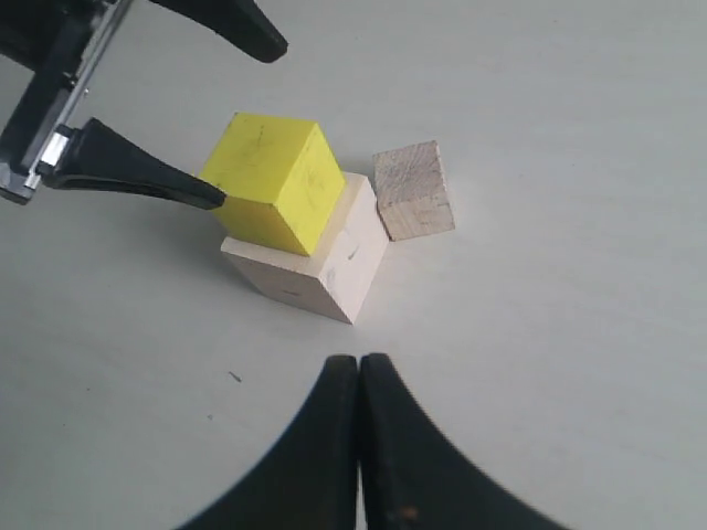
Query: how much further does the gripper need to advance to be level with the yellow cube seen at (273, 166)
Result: around 0.207 m
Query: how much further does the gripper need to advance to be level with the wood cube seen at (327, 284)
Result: around 0.218 m
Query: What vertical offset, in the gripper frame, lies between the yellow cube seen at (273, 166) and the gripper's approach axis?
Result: 0.006 m up
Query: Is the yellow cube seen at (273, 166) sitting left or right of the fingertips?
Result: left
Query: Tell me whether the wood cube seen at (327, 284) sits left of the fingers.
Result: yes
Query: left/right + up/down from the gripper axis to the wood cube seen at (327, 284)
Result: 0.014 m left, 0.074 m down
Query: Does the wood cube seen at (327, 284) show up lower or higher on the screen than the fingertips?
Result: higher
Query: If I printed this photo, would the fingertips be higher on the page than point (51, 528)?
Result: yes
